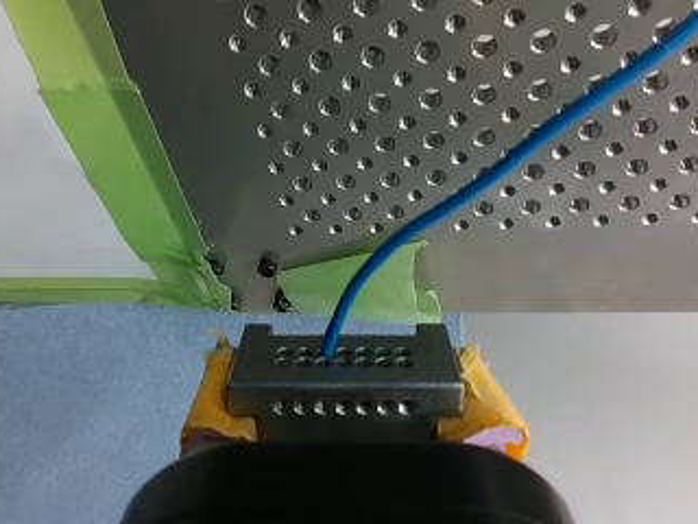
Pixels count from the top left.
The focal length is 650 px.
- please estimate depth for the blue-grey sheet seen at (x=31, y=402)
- Roughly 46.5 cm.
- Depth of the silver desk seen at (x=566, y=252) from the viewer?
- Roughly 32.2 cm.
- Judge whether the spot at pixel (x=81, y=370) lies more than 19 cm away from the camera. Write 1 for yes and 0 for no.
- 1
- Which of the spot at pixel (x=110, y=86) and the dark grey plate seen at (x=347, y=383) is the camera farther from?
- The spot at pixel (x=110, y=86).
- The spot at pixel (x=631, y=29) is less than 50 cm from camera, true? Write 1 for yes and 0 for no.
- 1
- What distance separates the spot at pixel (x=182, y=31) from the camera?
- Roughly 25.4 cm.
